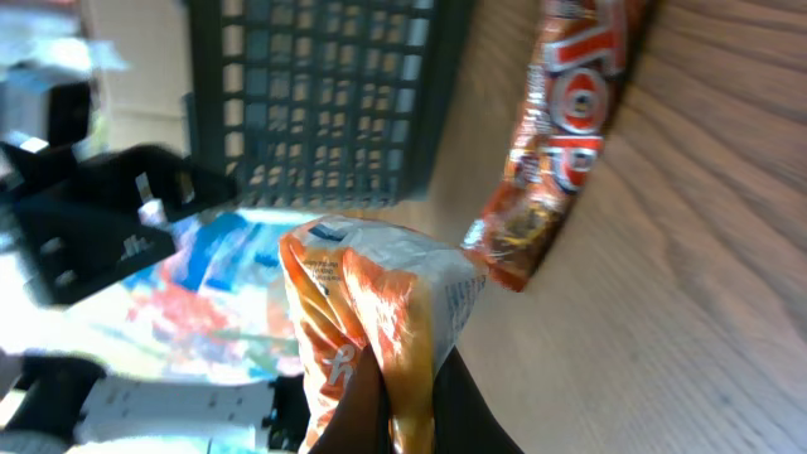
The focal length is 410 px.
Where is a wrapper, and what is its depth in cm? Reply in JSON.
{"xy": [589, 30], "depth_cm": 17.0}
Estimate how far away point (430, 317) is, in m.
0.07
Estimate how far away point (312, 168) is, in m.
0.49
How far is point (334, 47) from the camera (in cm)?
41.7
